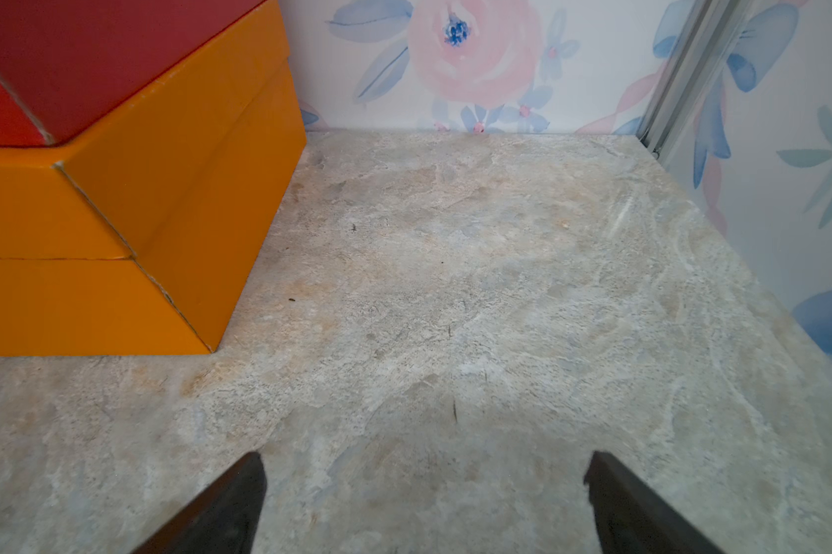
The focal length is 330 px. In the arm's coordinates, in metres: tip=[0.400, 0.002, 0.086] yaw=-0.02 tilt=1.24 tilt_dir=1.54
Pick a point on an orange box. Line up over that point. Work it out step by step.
Orange box: pixel (127, 220)
Spot straight below the gripper: (432, 528)
Gap right in the image ≈ -0.128 m
Gap up in the image ≈ 0.080 m
Image right, in the arm's axes = (cos(yaw), sin(yaw)) = (cos(-0.02), sin(-0.02)) = (1.000, -0.020)
Image up, in the arm's axes = (-sin(yaw), cos(yaw)) = (0.020, 1.000)
Move = gap right · image right + gap up · image up = -0.128 · (1.000, -0.020) + 0.080 · (0.020, 1.000) = (-0.126, 0.083) m
Goal = tip + move = (0.400, 0.002) + (-0.126, 0.083) = (0.274, 0.085) m
Distance to move = √((-0.126)² + 0.083²) = 0.151 m
Lined up before the move (within 0.02 m)? 0.151 ≥ 0.02, so no
